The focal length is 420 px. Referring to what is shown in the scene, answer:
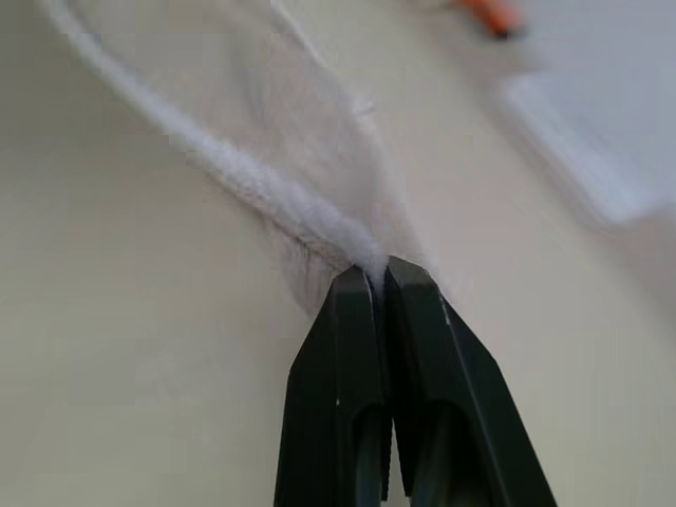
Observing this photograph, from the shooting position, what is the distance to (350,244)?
103 mm

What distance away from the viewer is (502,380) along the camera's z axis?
0.063m

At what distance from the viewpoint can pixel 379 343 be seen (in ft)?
0.219

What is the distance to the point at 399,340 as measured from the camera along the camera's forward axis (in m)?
0.067

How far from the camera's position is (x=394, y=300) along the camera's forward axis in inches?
2.91

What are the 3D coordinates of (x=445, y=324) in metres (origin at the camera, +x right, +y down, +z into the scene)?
(0.018, 0.011, 0.066)

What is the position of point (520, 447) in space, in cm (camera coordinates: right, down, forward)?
(2.6, 2.7, 5.6)

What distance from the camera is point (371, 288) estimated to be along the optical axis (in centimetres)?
8.1

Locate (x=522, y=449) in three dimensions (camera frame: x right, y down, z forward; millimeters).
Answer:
(26, 27, 56)

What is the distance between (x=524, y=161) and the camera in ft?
1.295

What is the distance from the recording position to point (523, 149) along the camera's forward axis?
40.5cm

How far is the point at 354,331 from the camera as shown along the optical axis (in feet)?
0.215
